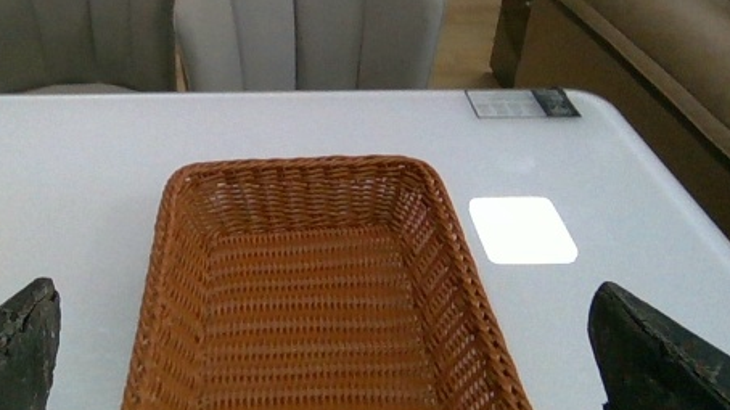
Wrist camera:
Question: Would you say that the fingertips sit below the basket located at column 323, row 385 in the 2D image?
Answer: No.

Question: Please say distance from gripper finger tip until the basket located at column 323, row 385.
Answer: 0.395 metres.

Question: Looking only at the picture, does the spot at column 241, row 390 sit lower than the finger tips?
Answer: Yes.

